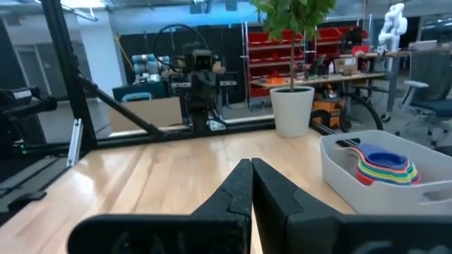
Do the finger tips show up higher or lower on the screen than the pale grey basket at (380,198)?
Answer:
higher
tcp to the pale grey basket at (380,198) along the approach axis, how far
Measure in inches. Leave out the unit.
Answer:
6.0
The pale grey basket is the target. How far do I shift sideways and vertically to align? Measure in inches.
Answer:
right 7.5, down 5.3
